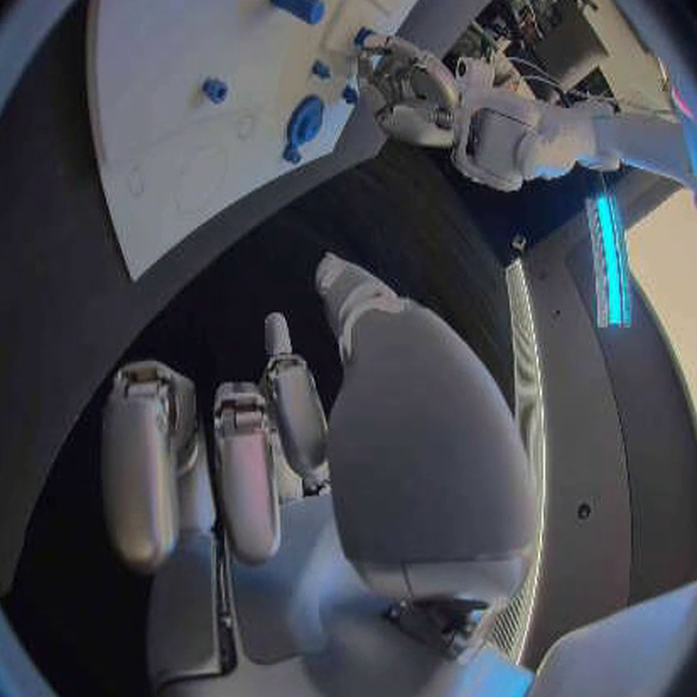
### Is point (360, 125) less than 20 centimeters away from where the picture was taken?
No.

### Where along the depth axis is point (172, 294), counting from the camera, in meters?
0.241 meters.

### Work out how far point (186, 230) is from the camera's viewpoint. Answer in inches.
7.5 inches.

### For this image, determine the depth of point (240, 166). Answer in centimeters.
20.4 centimeters.

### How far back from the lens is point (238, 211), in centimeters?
27.7 centimeters.

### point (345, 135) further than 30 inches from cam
No.

